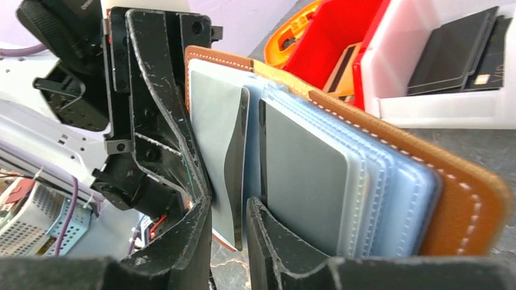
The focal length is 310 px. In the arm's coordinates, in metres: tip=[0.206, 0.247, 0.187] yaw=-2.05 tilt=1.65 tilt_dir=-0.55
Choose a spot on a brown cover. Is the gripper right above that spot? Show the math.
Brown cover: pixel (472, 212)
Going straight down, the gripper lands at: (229, 201)
Error right in the picture: about 0.082 m
Error up in the picture: about -0.052 m
Picture right, in the arm's axes = (cos(yaw), sin(yaw)) = (cos(-2.05), sin(-2.05)) = (-0.461, -0.887)
Picture up, in the arm's axes = (-sin(yaw), cos(yaw)) = (0.887, -0.461)
Move = error right * picture right + error up * picture up = 0.082 * (-0.461, -0.887) + (-0.052) * (0.887, -0.461) = (-0.084, -0.049) m
Goal = tip + move = (0.206, 0.247) + (-0.084, -0.049) = (0.122, 0.198) m
Distance to move = sqrt((-0.084)^2 + (-0.049)^2) = 0.097 m
Lined up (within 0.02 m)? 0.097 >= 0.02, so no
